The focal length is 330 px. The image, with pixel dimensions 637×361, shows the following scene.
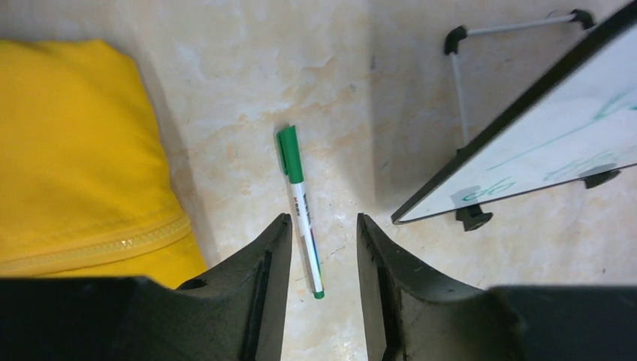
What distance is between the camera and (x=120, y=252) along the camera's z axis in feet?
0.615

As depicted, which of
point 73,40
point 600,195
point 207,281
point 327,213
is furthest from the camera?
point 600,195

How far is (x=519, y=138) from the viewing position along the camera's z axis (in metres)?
0.146

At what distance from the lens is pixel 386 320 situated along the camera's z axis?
7.9cm

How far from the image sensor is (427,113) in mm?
277

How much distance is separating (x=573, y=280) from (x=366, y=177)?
0.302 meters

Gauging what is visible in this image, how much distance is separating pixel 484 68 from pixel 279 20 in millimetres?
185

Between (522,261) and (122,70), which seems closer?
(122,70)

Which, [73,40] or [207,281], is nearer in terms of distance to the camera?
[207,281]

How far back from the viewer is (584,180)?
0.338 metres

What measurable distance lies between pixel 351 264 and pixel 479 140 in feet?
0.560

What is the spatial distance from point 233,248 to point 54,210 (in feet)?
0.367

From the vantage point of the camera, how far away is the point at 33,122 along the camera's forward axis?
16.6cm

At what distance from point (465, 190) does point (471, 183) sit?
15 mm

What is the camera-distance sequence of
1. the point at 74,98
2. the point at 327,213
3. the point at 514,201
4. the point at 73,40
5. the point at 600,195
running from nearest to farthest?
the point at 74,98
the point at 73,40
the point at 327,213
the point at 514,201
the point at 600,195

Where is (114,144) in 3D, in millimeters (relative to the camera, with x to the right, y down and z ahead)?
(-119, -21, 183)

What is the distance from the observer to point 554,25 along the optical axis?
0.303 m

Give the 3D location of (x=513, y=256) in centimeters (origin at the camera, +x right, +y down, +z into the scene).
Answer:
(19.9, 7.9, 33.8)

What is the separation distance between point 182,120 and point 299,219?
0.111 m

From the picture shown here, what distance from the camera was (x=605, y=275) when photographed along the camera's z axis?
39.0 cm

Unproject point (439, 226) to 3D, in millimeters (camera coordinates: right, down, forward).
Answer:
(107, 42, 302)

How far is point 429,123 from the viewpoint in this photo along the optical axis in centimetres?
28.0
